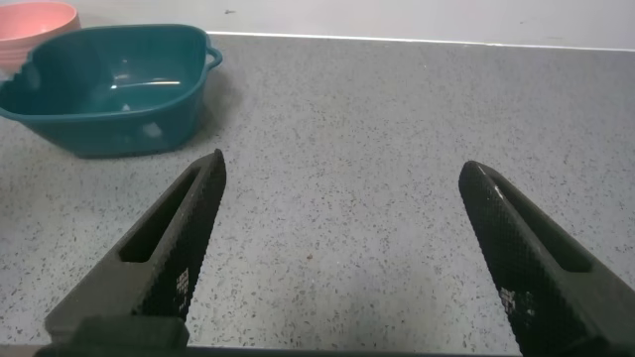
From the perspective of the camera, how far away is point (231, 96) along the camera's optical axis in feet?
1.56

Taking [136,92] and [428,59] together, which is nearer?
[136,92]

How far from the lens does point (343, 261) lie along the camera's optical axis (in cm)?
29.1

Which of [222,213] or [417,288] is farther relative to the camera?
[222,213]

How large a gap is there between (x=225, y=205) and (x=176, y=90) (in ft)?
0.77

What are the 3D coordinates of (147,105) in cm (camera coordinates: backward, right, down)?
(-44.9, -23.5, -10.7)

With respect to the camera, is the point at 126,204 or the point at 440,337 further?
the point at 126,204

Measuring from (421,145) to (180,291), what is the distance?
0.37 meters

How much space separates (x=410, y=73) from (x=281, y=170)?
0.30 metres

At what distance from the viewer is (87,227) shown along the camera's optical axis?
311 mm

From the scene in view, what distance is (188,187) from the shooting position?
3.96 inches

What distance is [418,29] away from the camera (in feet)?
1.94

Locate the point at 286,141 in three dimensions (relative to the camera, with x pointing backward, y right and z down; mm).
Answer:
(-406, -36, -51)

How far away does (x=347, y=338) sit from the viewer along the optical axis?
0.800 ft

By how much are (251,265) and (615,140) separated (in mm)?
489

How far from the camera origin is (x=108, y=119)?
1.024 feet

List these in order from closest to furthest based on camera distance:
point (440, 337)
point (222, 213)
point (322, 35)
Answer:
point (440, 337), point (222, 213), point (322, 35)

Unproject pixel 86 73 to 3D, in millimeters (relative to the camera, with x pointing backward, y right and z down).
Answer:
(-435, -312, -148)

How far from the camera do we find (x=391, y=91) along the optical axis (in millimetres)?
490

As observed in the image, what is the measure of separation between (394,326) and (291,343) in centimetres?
8.1

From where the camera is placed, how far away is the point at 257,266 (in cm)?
28.5

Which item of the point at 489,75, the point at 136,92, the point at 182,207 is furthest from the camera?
the point at 489,75

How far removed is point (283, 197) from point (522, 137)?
1.070 ft
